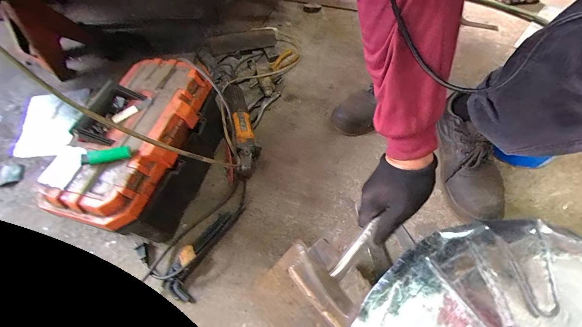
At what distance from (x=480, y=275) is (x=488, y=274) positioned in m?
0.01

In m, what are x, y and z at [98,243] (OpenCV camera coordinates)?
(-0.453, 0.188, 0.620)

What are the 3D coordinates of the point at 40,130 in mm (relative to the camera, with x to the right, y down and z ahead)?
(-797, -107, 838)

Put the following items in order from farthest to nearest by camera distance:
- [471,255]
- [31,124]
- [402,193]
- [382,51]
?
[31,124] > [471,255] > [402,193] > [382,51]

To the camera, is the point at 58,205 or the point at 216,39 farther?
the point at 216,39

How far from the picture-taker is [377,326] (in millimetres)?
359

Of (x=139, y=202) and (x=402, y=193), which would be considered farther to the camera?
(x=139, y=202)

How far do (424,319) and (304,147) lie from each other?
1.516ft

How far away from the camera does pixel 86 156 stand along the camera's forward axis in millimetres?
451

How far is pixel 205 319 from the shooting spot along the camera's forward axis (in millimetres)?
517

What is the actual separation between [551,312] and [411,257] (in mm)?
175

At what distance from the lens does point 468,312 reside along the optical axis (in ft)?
1.15

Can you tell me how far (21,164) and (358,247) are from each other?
0.99 meters

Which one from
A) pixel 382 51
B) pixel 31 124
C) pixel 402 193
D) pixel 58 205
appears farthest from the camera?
pixel 31 124

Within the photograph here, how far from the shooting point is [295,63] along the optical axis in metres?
0.87

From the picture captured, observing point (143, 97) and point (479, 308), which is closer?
point (479, 308)

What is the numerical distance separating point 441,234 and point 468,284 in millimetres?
76

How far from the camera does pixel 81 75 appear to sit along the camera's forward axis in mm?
1078

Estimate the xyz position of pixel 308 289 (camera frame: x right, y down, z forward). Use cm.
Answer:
(2.7, 19.9, 41.4)

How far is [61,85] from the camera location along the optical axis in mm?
1018

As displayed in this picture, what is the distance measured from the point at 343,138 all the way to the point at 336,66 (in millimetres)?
297

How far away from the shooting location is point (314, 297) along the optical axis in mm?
408

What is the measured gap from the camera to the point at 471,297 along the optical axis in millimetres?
358
